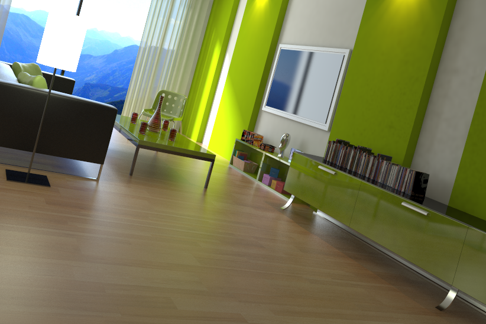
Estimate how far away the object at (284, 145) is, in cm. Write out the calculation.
Edge pixels: (287, 133), (279, 157)
Actual size ≈ 31.3 cm
Size in the image = √((287 - 279)² + (157 - 133)²) = 25 px
Focal length ≈ 520 px
Depth = focal length × actual size / size in the image = 520 × 31.3 / 25 = 651.0 cm
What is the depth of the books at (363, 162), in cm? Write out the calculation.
Edge pixels: (365, 151), (359, 174)
Actual size ≈ 21.1 cm
Size in the image = √((365 - 359)² + (174 - 151)²) = 24 px
Depth = focal length × actual size / size in the image = 520 × 21.1 / 24 = 457.2 cm
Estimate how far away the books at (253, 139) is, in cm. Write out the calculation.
Edge pixels: (242, 134), (262, 142)
Actual size ≈ 28.7 cm
Size in the image = √((262 - 242)² + (142 - 134)²) = 22 px
Depth = focal length × actual size / size in the image = 520 × 28.7 / 22 = 678.4 cm
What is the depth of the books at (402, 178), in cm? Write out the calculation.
Edge pixels: (403, 166), (398, 189)
Actual size ≈ 19.4 cm
Size in the image = √((403 - 398)² + (189 - 166)²) = 24 px
Depth = focal length × actual size / size in the image = 520 × 19.4 / 24 = 420.3 cm
